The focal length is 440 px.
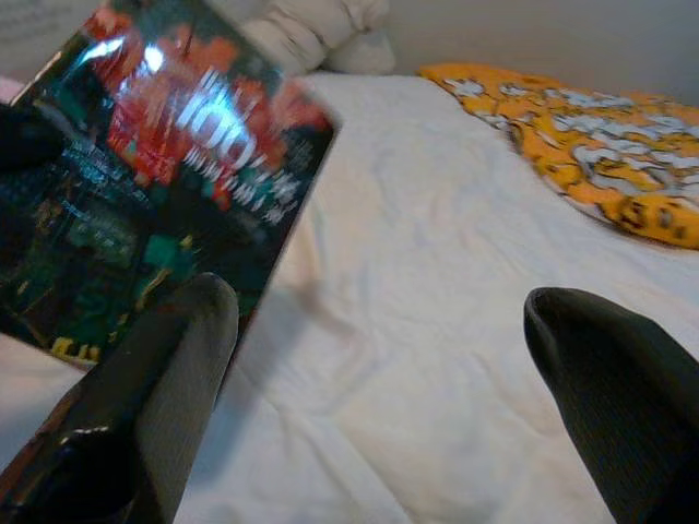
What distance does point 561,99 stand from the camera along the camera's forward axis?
1.105 metres

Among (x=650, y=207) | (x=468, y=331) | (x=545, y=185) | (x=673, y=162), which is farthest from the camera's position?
(x=673, y=162)

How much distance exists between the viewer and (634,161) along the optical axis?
0.753 m

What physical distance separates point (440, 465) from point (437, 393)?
0.048m

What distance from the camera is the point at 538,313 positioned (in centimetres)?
9.6

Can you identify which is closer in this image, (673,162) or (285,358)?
(285,358)

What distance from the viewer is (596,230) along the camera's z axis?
530mm

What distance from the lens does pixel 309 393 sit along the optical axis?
0.972ft

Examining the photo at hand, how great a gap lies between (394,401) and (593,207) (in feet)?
1.387

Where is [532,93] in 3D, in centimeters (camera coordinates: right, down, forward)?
(47.5, -42.6, 112.4)

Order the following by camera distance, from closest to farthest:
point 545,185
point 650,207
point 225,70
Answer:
point 225,70, point 650,207, point 545,185

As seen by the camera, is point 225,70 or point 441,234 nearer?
point 225,70

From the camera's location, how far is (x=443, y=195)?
575mm

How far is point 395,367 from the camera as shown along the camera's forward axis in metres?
0.321

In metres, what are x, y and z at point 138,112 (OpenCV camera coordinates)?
(-0.100, -0.070, 0.210)

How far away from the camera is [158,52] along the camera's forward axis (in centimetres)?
21.9

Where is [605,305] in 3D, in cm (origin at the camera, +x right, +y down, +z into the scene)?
(4.9, 0.9, 8.3)

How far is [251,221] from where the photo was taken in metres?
0.243

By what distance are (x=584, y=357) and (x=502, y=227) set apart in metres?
0.463

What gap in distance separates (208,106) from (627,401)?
0.745 ft

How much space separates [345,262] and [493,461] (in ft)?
0.686

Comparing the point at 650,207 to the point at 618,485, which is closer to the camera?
the point at 618,485

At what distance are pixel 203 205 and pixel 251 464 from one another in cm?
15.4
